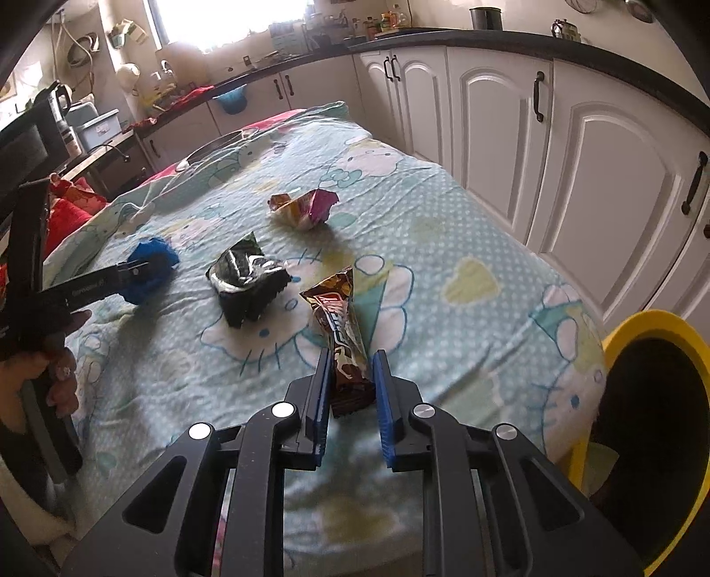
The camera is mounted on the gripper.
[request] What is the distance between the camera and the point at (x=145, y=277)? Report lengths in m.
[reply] ~0.178 meters
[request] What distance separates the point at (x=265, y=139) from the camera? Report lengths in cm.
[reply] ~36.7 centimeters
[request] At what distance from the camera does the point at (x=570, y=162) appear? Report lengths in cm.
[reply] ~40.9 centimeters
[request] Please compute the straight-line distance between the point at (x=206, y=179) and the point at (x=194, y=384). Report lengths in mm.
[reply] ~311 millimeters
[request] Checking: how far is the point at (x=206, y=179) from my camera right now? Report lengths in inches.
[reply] ~12.9 inches
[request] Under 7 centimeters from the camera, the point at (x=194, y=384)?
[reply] no
